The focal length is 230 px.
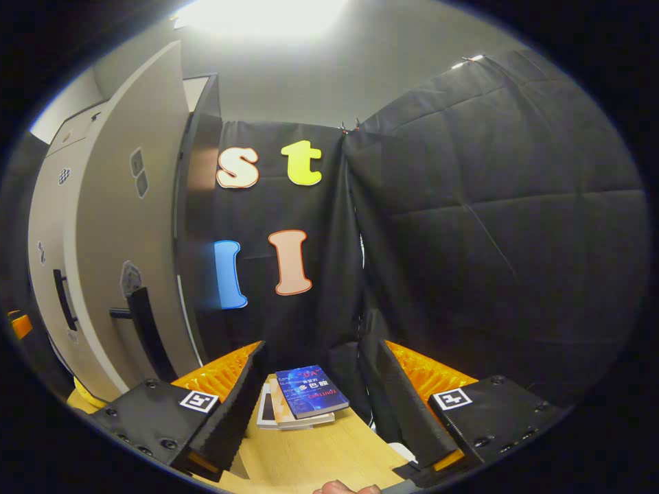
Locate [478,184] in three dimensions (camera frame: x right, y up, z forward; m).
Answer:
(0.387, 0.186, 0.452)

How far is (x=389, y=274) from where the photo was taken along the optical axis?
80.1cm

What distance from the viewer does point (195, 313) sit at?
298 millimetres

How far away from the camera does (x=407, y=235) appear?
0.697 m

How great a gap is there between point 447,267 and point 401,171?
1.327 feet

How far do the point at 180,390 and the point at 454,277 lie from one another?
2.072ft

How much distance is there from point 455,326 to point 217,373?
64.8 centimetres

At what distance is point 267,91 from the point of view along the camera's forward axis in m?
0.910

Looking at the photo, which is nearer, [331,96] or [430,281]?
[430,281]

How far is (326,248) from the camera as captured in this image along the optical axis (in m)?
1.000

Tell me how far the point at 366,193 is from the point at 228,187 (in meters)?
0.578

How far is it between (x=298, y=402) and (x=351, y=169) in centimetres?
107.8

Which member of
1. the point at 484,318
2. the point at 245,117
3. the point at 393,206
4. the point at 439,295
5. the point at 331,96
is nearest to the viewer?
the point at 484,318

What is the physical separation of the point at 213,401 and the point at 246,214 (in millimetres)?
871

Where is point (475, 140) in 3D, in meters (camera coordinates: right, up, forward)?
(0.402, 0.333, 0.436)

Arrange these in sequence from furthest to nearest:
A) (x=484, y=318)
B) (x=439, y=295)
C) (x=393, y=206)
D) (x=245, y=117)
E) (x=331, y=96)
(x=331, y=96)
(x=245, y=117)
(x=393, y=206)
(x=439, y=295)
(x=484, y=318)

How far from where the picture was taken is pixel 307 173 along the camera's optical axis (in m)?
0.983

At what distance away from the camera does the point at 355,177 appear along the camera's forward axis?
97.2cm

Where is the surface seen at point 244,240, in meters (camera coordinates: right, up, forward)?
(-0.341, 0.031, 0.838)

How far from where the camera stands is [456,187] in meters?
0.515

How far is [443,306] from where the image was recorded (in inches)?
22.77

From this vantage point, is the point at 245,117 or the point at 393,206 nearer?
the point at 393,206

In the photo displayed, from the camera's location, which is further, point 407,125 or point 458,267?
point 407,125
